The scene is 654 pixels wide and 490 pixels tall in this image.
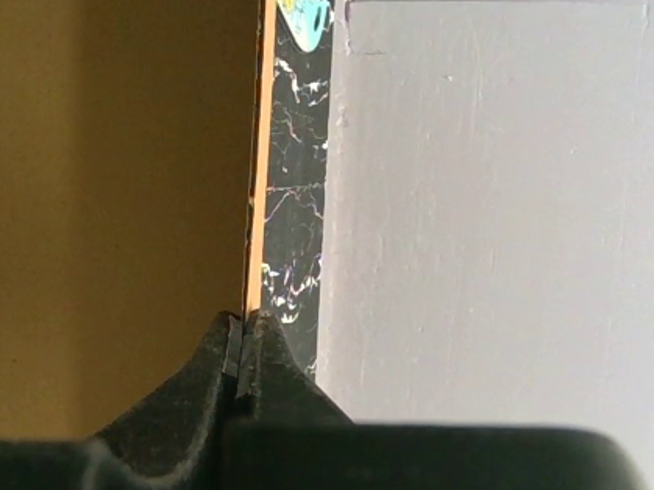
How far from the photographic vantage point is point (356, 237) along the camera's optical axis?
0.608 m

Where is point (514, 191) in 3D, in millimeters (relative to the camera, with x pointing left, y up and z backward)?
(-152, 44, -566)

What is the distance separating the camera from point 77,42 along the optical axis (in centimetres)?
17.4

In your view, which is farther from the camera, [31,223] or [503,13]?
[503,13]

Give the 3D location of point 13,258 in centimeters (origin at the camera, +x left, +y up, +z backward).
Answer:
(8.8, -0.4, -18.4)

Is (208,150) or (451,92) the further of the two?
(451,92)

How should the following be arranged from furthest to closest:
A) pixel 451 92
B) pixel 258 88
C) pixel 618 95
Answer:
pixel 451 92, pixel 618 95, pixel 258 88

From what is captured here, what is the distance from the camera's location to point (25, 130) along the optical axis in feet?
0.588

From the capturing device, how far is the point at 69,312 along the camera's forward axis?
0.598 ft

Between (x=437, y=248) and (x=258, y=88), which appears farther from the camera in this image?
(x=437, y=248)

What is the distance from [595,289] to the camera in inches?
21.94

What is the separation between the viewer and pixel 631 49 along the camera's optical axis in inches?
20.78

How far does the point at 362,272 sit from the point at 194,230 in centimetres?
44.2

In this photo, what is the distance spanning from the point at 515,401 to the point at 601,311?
10.4cm

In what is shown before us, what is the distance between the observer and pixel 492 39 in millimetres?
556

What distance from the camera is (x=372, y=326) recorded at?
24.20 inches

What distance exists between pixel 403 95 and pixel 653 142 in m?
0.196

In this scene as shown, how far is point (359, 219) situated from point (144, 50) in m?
0.440

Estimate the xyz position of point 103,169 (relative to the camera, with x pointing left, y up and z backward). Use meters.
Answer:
(0.060, 0.020, -0.177)

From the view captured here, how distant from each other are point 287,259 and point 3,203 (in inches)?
13.53

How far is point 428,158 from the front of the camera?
1.910ft

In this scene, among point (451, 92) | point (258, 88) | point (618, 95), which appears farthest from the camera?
point (451, 92)

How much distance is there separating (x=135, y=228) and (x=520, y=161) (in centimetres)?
44.1
